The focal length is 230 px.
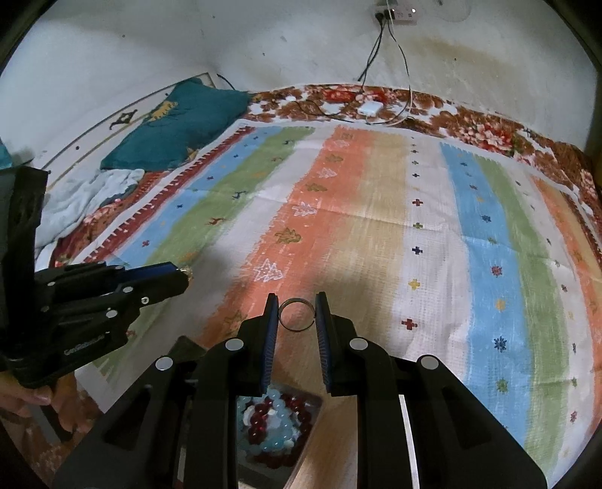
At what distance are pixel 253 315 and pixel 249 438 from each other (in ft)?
0.479

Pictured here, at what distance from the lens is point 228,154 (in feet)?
2.005

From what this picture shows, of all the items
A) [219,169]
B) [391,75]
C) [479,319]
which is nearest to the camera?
[479,319]

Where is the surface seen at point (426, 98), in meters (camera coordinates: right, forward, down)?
(0.504, 0.677, -0.589)

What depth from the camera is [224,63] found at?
918 mm

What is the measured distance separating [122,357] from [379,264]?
378mm

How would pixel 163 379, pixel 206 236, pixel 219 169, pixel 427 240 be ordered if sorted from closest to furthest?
pixel 163 379
pixel 427 240
pixel 206 236
pixel 219 169

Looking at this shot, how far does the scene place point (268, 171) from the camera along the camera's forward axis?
0.499 m

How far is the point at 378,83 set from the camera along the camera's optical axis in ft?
2.547

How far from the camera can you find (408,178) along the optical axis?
17.12 inches

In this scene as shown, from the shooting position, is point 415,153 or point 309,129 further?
point 309,129

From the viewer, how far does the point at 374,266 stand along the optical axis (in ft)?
0.977

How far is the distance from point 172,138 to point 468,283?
0.833m

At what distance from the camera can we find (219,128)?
2.402 ft

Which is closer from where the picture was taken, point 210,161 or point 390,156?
point 390,156

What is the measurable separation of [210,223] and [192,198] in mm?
127

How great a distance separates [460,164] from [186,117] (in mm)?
897

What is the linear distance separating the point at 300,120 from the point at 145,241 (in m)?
0.637

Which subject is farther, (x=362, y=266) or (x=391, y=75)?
(x=391, y=75)

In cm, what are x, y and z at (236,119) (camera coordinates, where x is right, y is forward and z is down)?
(-25.1, 80.0, -50.7)

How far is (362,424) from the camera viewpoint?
4.8 cm

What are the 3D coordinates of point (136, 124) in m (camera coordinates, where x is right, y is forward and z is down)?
(-0.681, 0.687, -0.509)

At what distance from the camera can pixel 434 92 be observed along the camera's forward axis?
2.249ft
